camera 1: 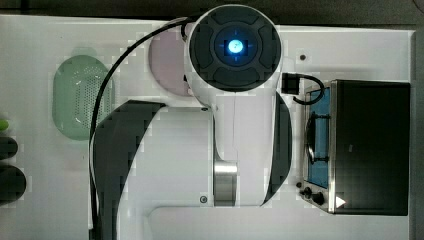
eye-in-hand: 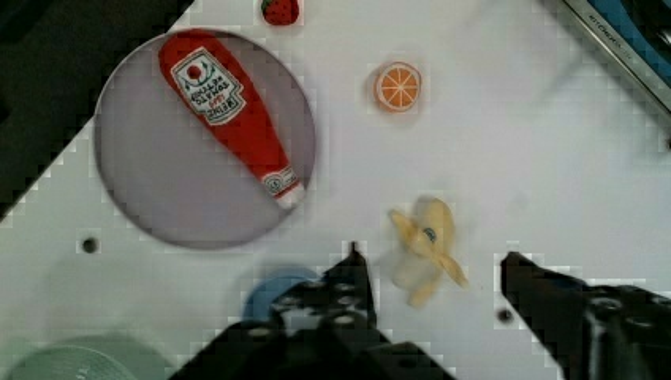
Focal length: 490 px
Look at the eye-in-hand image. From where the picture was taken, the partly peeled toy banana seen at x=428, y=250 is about 22 inches away.
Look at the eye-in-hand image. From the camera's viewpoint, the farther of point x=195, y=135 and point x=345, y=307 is point x=195, y=135.
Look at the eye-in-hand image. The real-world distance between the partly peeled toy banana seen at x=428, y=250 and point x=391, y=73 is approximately 8 inches.
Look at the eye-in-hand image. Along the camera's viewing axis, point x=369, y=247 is 23 inches out.
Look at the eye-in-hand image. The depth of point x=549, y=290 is 6 inches.
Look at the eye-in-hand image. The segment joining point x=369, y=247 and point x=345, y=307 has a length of 18 inches.
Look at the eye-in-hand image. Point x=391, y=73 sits 23 inches from the camera.
